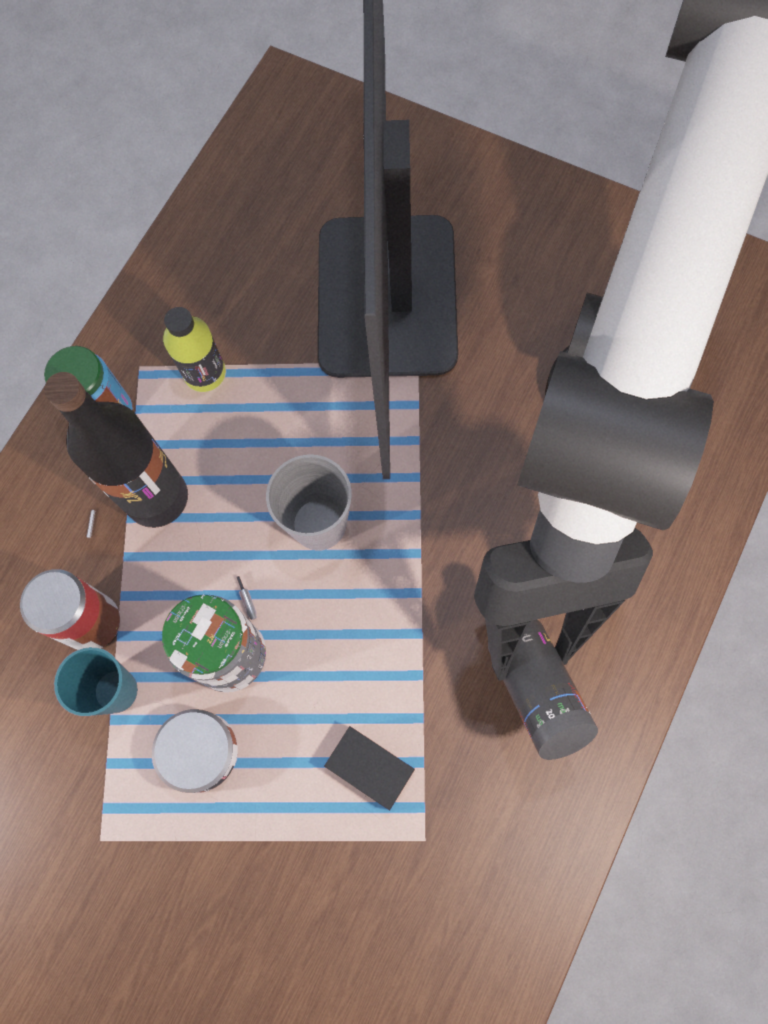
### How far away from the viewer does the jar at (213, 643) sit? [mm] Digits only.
889

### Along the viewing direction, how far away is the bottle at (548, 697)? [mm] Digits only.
851

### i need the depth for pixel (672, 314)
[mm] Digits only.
643

